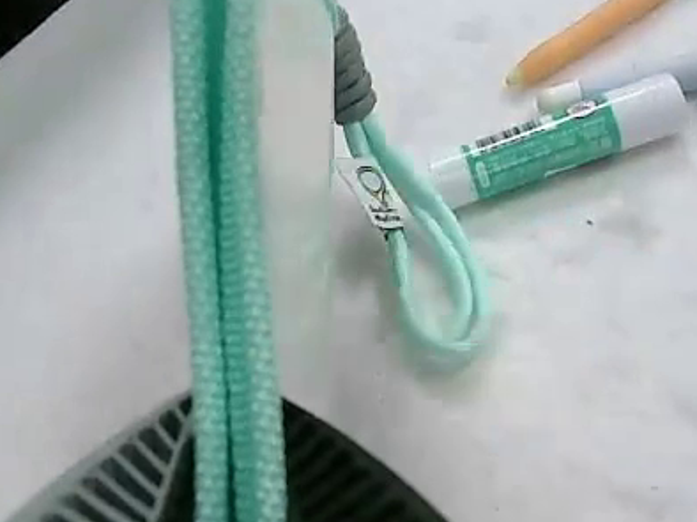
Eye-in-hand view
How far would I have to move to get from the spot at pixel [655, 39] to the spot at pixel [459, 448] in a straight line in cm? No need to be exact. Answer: I'd say 17 centimetres.
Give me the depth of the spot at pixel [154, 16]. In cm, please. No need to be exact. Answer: I'd say 43 centimetres.
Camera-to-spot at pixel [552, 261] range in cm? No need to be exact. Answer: It's 26 centimetres away.
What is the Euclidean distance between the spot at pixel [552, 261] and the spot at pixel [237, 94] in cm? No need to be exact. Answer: approx 18 centimetres
